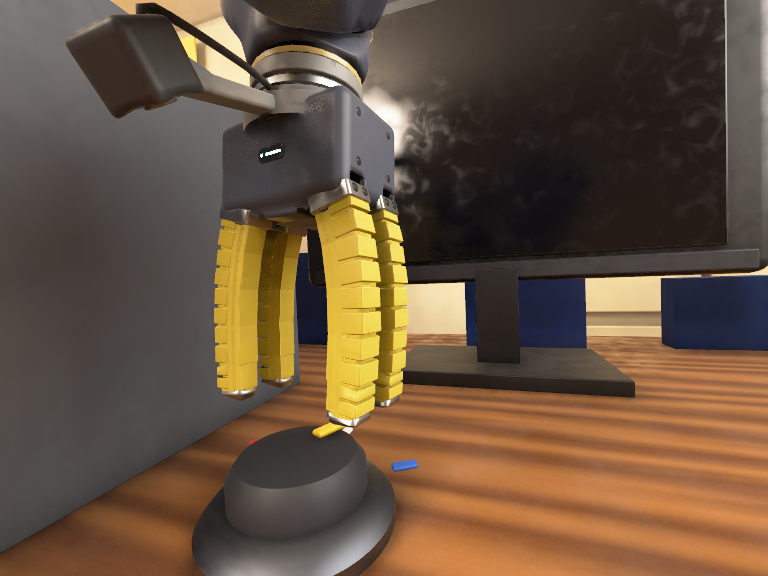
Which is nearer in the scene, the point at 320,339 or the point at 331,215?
the point at 331,215

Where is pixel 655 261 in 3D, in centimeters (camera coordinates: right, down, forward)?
(35.0, -3.4, 43.0)

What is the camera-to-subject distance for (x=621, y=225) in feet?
1.434

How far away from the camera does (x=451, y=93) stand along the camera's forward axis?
19.50 inches

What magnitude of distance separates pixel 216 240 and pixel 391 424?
0.881ft

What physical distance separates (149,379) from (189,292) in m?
0.084

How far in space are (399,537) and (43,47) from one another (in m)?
0.386

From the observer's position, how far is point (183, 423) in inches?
12.28

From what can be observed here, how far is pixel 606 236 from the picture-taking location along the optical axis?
44.3 cm

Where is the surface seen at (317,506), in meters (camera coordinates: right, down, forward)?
(-0.036, 0.117, 0.178)

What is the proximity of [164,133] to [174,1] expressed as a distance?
8.700ft

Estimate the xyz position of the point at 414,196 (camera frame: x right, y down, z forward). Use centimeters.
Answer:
(4.7, -14.2, 51.9)

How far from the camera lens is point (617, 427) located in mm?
320

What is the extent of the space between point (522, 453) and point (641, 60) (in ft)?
1.633

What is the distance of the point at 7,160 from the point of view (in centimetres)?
20.3

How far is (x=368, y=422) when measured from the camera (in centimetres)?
35.4

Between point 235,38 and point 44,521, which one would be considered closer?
point 44,521

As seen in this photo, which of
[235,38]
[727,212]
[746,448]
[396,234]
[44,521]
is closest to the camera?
[396,234]

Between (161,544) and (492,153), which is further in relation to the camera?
(492,153)

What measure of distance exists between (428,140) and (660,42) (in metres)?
0.304

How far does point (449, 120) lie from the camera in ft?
1.633

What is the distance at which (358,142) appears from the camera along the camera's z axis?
15.9 cm

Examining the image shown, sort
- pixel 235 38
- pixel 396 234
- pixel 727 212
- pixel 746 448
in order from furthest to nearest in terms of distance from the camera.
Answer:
pixel 235 38 > pixel 727 212 > pixel 746 448 > pixel 396 234
